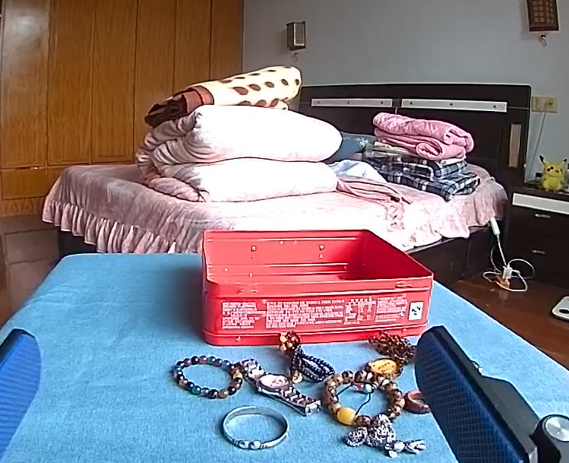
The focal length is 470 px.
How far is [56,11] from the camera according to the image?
10.008ft

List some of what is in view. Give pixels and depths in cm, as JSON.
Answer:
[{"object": "open red metal tin", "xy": [315, 289], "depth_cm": 46.3}]

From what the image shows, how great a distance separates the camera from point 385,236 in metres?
1.72

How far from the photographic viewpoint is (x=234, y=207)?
4.753 feet

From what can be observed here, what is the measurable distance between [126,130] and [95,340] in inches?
140.17

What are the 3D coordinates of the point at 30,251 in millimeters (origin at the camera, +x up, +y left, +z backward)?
(-141, 1532, -2535)

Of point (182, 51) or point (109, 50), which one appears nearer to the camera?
point (109, 50)

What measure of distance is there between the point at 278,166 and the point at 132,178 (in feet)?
2.29

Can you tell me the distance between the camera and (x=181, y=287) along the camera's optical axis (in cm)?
61.4

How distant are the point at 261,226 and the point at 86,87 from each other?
108.90 inches

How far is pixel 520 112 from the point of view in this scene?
2451mm

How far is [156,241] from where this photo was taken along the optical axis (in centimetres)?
150.6

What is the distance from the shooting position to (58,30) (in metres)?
3.10

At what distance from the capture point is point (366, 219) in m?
1.63

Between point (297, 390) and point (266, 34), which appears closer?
point (297, 390)

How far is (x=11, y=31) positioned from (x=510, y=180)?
142.19 inches

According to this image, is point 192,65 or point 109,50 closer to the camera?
point 109,50

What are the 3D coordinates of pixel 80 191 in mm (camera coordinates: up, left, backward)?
(186, 997, -2129)
